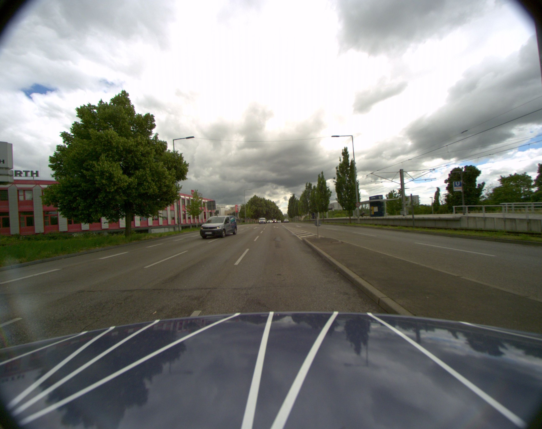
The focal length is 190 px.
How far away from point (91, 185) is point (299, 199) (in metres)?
51.0

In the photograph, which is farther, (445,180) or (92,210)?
(445,180)

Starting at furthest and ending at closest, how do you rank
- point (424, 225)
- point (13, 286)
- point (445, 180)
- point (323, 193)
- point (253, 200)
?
point (253, 200) → point (445, 180) → point (323, 193) → point (424, 225) → point (13, 286)

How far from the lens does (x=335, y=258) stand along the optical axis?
6.54 meters

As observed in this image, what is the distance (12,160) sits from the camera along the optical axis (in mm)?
15696

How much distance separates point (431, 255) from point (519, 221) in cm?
1241

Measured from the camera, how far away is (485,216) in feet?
52.0

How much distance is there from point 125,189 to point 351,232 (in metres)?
17.7

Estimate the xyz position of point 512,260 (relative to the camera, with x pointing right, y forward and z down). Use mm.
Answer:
(7617, 6025, 1390)

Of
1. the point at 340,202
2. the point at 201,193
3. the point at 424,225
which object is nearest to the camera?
the point at 424,225

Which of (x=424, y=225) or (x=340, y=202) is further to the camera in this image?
(x=340, y=202)

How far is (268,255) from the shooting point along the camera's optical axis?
321 inches

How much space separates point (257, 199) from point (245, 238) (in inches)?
2461

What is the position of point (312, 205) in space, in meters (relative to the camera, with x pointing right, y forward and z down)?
(8.88, 42.28, -2.52)

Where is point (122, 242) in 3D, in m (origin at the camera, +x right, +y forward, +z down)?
(-10.84, 13.75, 1.88)

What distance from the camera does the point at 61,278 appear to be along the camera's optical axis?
19.3 ft

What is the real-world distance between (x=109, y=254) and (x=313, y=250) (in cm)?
1094

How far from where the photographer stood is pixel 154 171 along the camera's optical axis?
14.6m

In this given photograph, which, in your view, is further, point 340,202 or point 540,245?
point 340,202

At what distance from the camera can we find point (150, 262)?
761 centimetres

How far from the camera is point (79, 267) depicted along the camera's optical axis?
7.23 metres

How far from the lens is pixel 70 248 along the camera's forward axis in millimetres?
10378

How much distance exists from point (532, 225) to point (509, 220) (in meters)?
1.16
